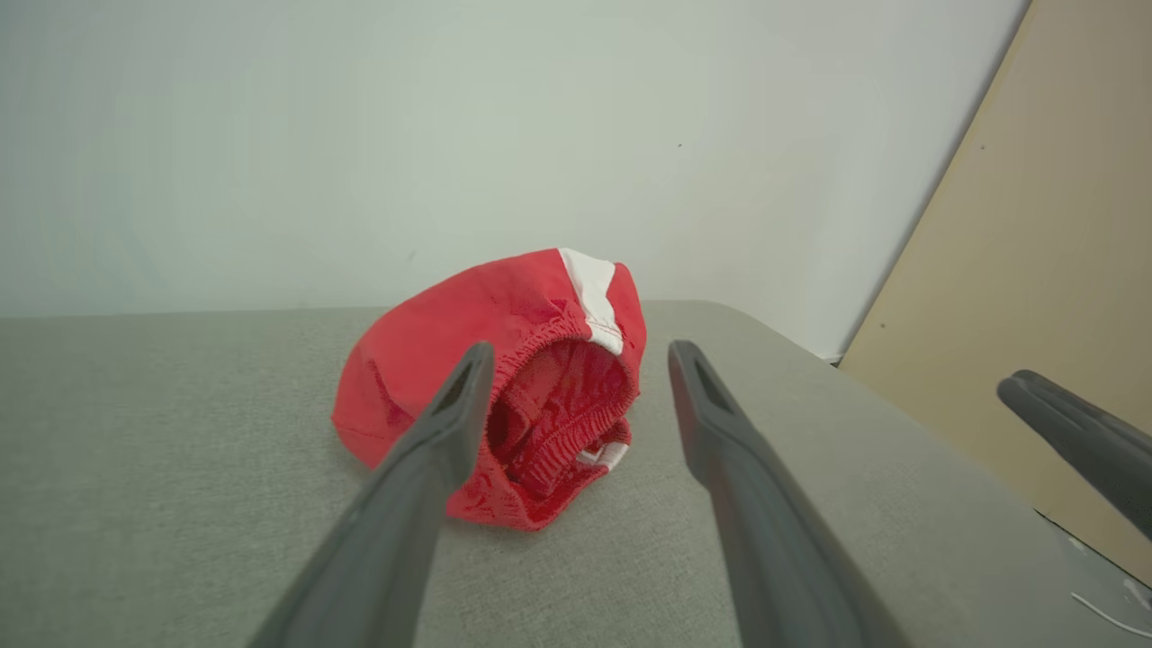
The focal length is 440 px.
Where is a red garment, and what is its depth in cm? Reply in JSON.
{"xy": [545, 302], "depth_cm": 21.7}
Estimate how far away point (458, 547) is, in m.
0.213
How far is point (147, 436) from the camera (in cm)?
21.8
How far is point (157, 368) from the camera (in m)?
0.267
